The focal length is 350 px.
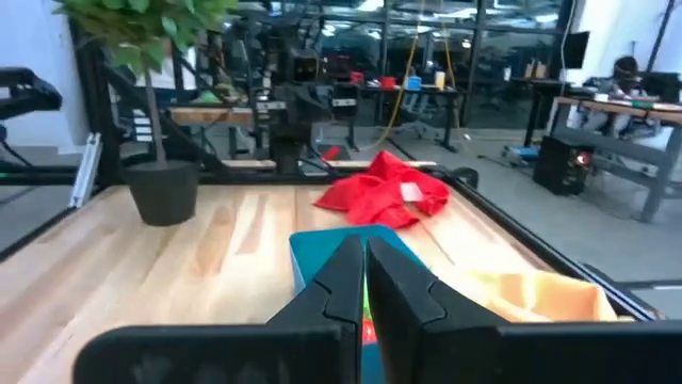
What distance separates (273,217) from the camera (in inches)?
23.42

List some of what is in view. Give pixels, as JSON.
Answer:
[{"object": "container", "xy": [331, 248]}]

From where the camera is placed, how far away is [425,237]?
549 millimetres

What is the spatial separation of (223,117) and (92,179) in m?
1.083

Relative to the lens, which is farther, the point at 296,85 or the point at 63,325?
the point at 296,85

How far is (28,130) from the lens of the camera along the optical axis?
151.30 inches

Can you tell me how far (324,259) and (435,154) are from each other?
4282mm

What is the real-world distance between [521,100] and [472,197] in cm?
503.9

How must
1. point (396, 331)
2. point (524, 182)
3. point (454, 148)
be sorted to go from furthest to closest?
1. point (454, 148)
2. point (524, 182)
3. point (396, 331)

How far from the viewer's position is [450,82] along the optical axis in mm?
4758

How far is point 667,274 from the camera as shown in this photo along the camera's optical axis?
6.671 feet

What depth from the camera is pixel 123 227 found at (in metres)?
0.534

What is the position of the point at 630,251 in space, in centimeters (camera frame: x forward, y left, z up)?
(227.8, -194.2, -39.6)

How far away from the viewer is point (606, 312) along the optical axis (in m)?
0.336

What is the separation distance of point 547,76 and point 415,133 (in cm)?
188.4

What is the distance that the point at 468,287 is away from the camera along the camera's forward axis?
423 millimetres

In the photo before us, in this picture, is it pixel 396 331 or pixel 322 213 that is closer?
pixel 396 331

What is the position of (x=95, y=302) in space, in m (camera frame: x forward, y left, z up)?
(0.372, 0.263, -0.120)
